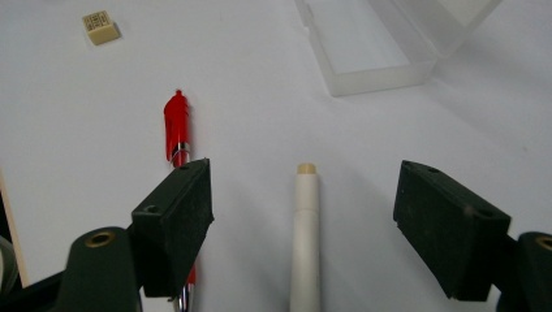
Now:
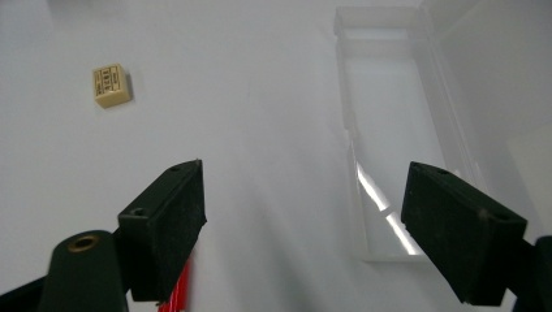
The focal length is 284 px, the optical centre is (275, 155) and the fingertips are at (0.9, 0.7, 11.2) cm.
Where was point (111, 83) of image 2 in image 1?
[100, 22]
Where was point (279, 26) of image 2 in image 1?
out of view
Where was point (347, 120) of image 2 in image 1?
[305, 20]
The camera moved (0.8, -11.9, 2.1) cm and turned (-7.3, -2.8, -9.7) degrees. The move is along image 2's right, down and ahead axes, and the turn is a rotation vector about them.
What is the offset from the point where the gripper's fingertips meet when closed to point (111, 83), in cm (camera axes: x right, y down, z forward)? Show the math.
Same point in image 1: (100, 22)
Lens distortion: small
With the camera's turn undone = (100, 22) rotated by (7.3, 2.8, 9.7) degrees = (135, -49)
Parallax in y = -49 − 83 = -132 px
Pixels from centre = -49 − 155 = -204 px
Depth = (focal length × move down − pixels from centre × move ahead) ÷ parallax = (284 × (-11.9) − (-204) × 2.1) ÷ (-132) = (-3379.6 − (-428.4)) ÷ (-132) = -2951.2 ÷ (-132) = 22.4 cm
Right of the camera = (x − centre x) × depth ÷ focal length = (111 − 275) × 22.4 ÷ 284 = -12.9 cm
Down from the camera = (y − centre y) × depth ÷ focal length = (83 − 155) × 22.4 ÷ 284 = -5.7 cm
From the fingertips = (right, down, depth) − fingertips = (-12.9, -5.7, 22.4) − (0.9, 0.7, 11.2) = (-13.8, -6.4, 11.2) cm
Would the fingertips close on that exact spot? no
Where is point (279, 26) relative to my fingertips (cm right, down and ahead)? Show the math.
Same point in image 1: out of view, so can't triangulate
Depth by eye ≈ 27.0 cm
Right of the camera ≈ 0.3 cm
Down from the camera ≈ -12.4 cm
From the fingertips = (right, down, depth) − fingertips = (0.3, -12.4, 27.0) − (0.9, 0.7, 11.2) = (-0.6, -13.1, 15.8) cm
Would the fingertips close on that exact spot? no
